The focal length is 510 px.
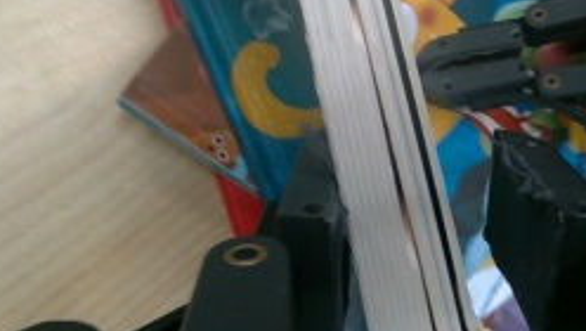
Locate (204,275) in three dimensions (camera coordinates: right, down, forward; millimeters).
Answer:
(-11, 15, 70)

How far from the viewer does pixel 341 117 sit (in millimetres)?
87

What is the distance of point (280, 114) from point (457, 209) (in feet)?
0.276

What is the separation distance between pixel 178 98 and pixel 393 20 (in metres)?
0.106

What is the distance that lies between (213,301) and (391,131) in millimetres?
41

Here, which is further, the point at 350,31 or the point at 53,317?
the point at 53,317

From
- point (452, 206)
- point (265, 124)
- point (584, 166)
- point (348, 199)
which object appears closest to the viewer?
point (348, 199)

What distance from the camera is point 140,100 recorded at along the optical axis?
0.175m

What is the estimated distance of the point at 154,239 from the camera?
0.193 m

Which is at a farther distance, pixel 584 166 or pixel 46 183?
pixel 584 166

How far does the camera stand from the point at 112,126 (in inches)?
7.54

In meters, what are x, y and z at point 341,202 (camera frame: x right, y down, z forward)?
(0.008, 0.006, 0.086)

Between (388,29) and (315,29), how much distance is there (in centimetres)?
1.3

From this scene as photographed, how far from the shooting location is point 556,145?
0.231 meters

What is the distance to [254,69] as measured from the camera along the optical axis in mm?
180

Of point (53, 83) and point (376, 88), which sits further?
point (53, 83)

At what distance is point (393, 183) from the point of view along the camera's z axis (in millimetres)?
86

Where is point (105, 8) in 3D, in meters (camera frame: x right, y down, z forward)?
(-0.066, -0.056, 0.194)

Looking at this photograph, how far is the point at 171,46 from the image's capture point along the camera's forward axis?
0.179m

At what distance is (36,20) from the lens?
186 mm

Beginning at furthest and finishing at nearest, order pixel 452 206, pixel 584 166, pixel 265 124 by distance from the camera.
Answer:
pixel 584 166 > pixel 452 206 > pixel 265 124

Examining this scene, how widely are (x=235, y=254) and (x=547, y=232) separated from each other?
48 millimetres

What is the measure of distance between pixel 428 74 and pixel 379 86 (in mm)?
106
